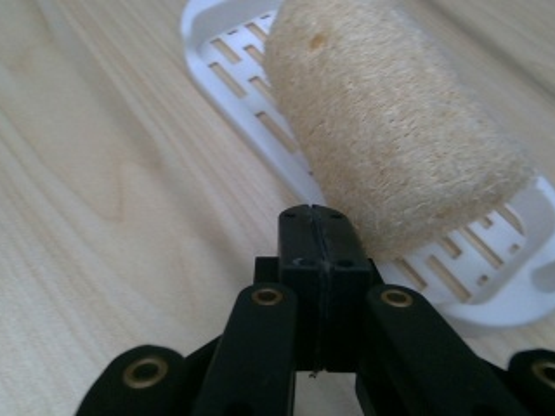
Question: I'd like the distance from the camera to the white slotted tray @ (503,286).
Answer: About 108 millimetres.

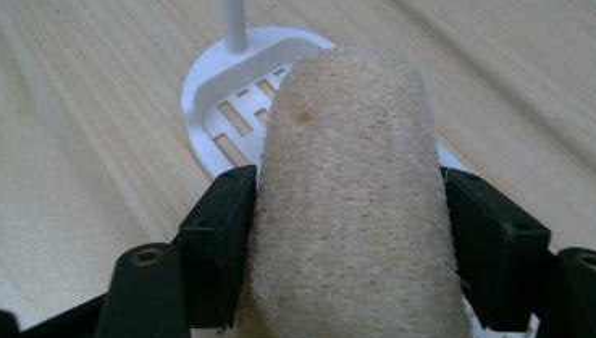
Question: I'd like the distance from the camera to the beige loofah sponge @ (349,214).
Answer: About 61 millimetres.

